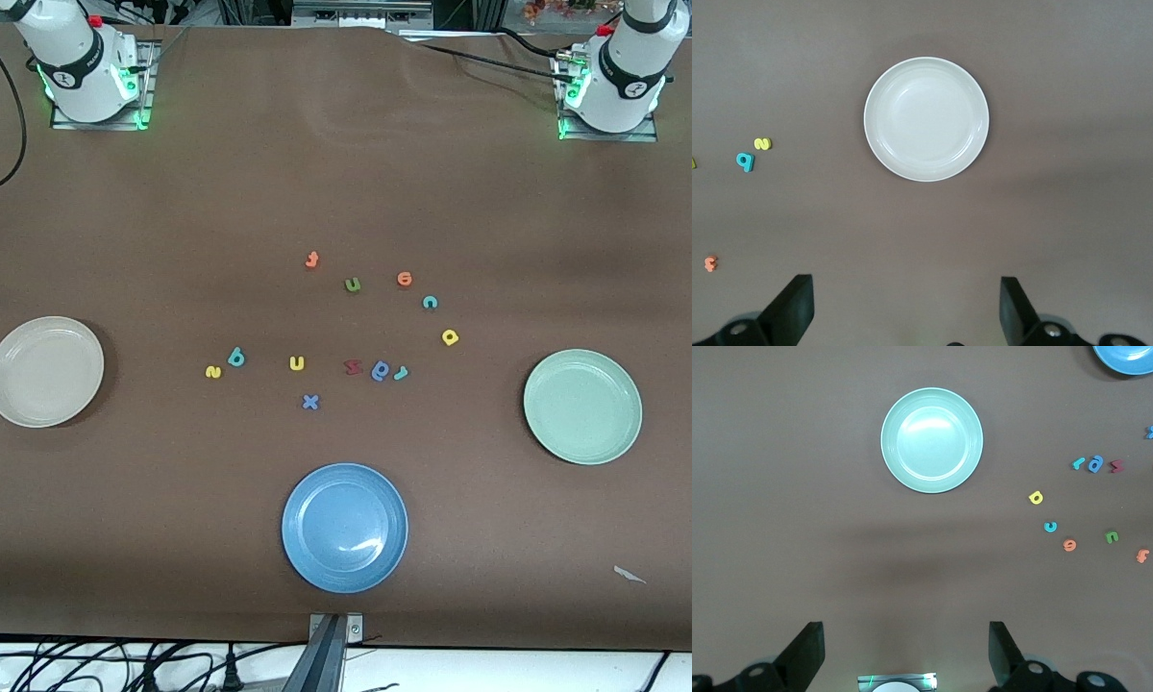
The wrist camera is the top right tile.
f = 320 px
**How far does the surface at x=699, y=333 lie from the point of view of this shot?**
67.3 cm

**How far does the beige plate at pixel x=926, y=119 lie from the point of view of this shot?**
52.3 cm

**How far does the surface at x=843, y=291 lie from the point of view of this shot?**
62.9 cm

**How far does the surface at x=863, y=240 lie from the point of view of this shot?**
59.5 cm

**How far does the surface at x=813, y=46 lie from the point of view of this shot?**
50.0 cm

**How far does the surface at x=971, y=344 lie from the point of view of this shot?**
65.1 cm

